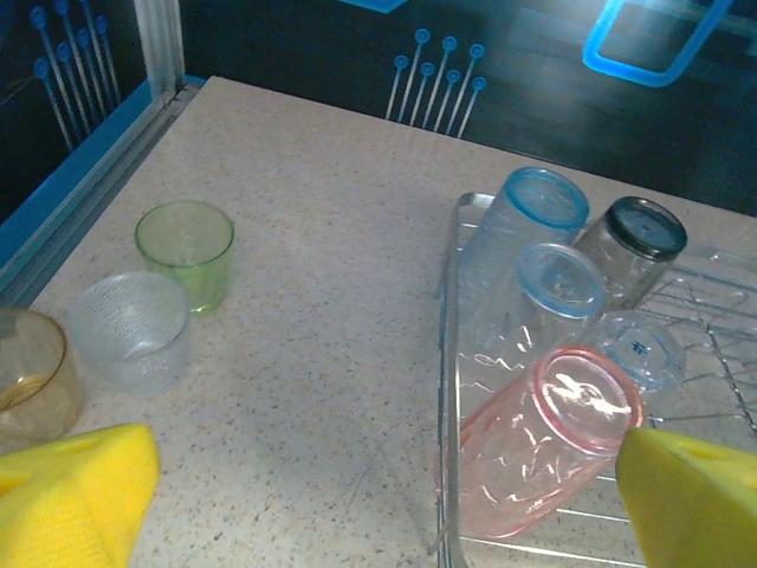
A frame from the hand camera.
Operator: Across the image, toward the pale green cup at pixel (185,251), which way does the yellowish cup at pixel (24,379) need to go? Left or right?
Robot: right
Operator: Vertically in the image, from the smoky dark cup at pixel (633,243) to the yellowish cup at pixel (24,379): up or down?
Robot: down
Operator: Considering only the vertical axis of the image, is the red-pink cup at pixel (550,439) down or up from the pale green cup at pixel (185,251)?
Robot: down
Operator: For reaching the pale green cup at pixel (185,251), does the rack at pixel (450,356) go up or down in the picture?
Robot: up
